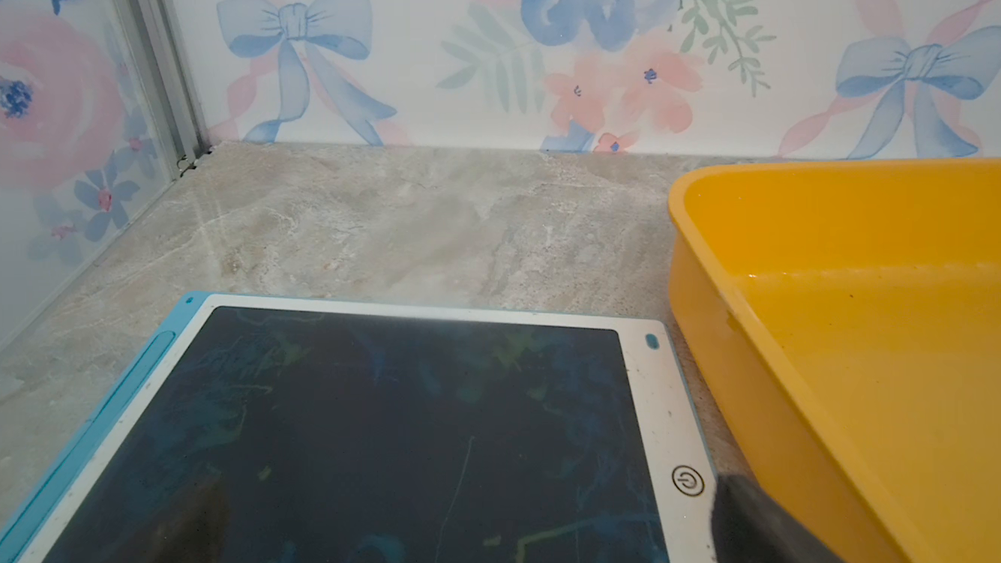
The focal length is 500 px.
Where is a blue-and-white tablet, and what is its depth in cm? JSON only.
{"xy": [386, 414], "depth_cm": 23.5}
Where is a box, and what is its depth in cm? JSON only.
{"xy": [705, 258], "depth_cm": 22.5}
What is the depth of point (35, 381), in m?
0.251
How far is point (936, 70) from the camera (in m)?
0.457
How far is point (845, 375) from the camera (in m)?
0.254
